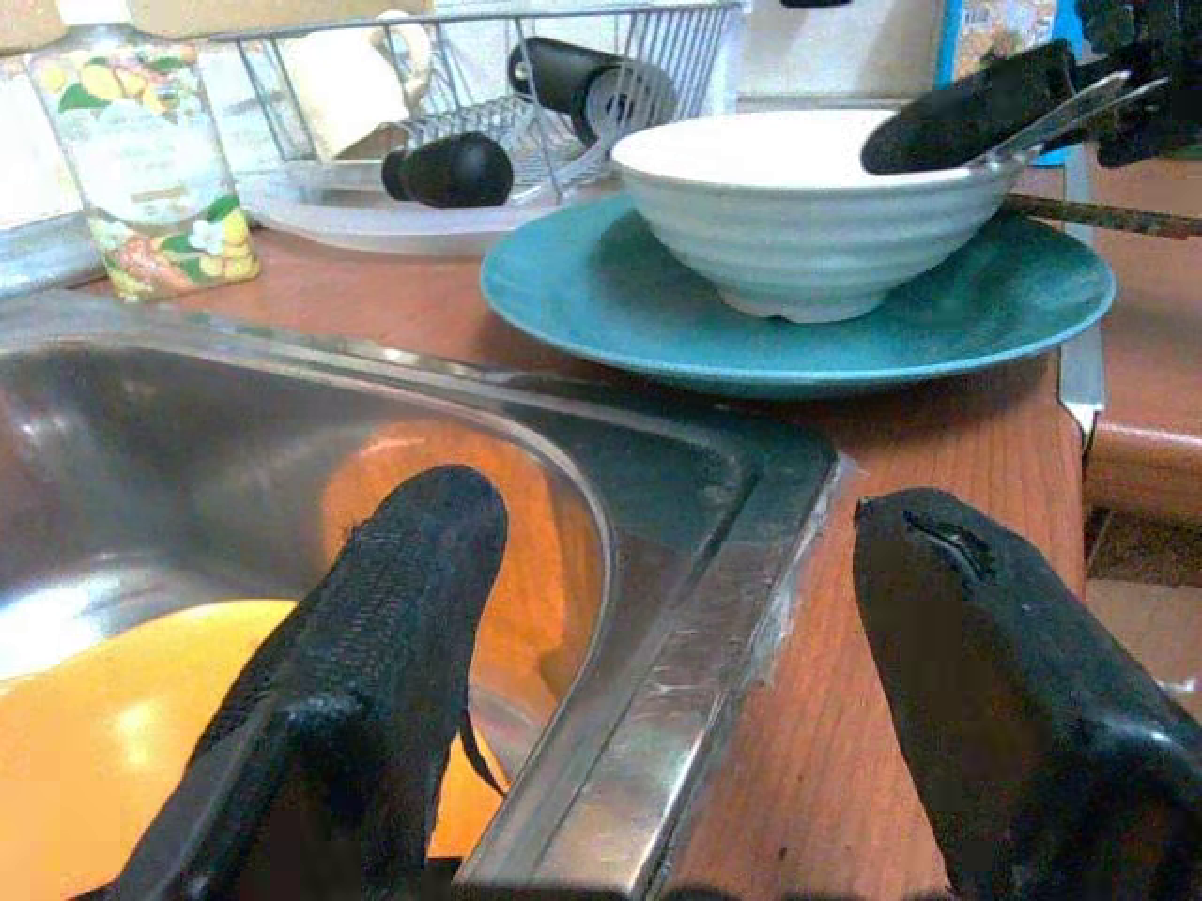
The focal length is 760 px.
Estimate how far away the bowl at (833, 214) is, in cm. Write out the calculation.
True span ≈ 12.4 cm
Edge pixels: (650, 224), (999, 206)
Span in pixels = √((999 − 650)² + (224 − 206)²) = 349 px
Distance from the camera = focal length × true span ÷ span in pixels = 760 × 12.4 ÷ 349 = 27.0 cm
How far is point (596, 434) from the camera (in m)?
0.255
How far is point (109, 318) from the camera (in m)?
0.376
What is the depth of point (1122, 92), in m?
0.239
